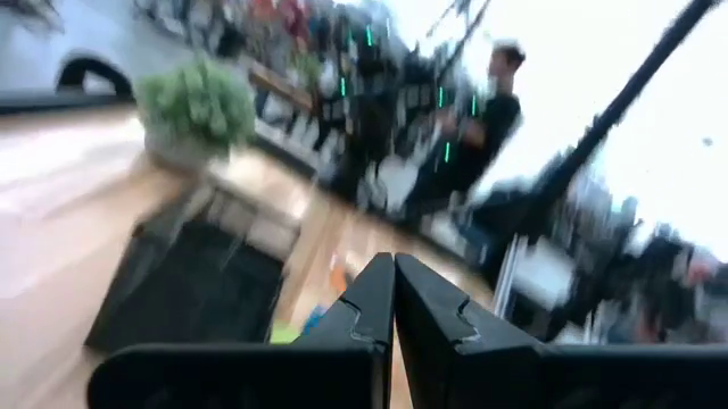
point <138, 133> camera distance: 20.5 inches
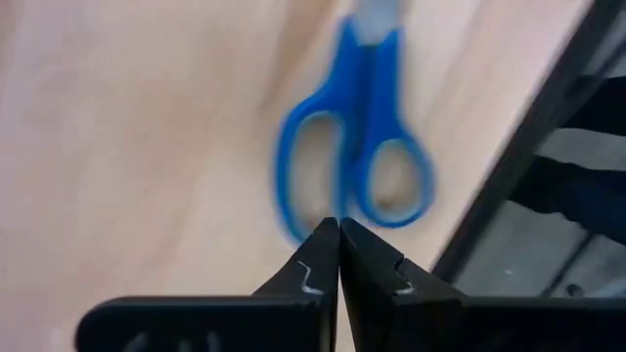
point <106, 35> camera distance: 4.5 inches
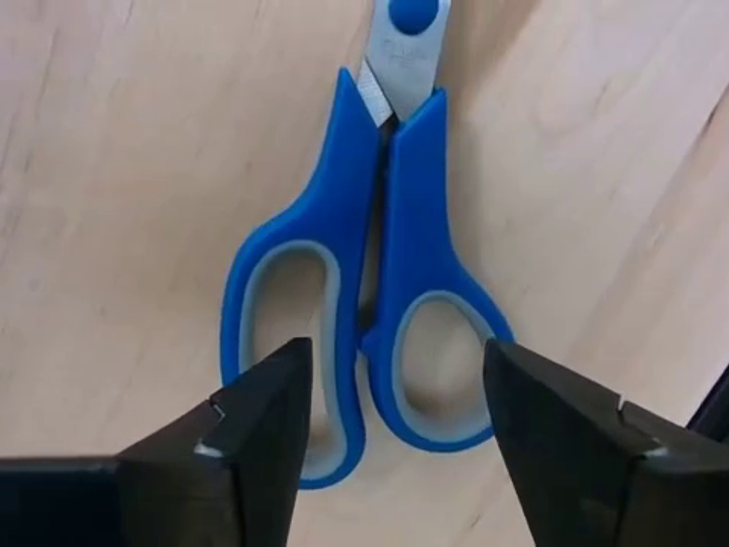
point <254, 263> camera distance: 4.4 inches
